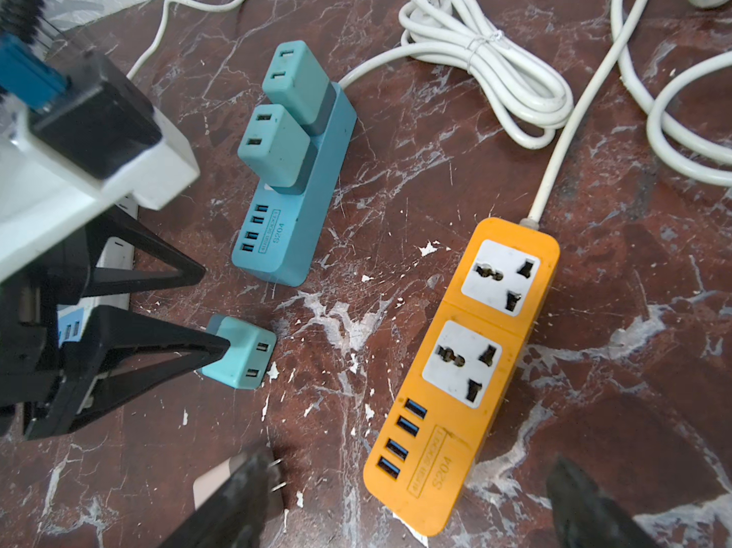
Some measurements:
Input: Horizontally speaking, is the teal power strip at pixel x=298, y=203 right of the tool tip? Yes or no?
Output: no
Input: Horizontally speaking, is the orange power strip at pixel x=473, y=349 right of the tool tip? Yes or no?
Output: yes
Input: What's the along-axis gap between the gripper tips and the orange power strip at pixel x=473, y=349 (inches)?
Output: around 3.5 in
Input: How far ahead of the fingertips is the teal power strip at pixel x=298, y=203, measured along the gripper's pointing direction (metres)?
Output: around 0.191 m
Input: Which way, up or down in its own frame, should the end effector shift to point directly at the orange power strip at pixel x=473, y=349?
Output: down
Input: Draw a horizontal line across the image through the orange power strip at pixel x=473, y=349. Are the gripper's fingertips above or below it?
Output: below
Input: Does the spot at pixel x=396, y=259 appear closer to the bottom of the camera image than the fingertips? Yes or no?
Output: no
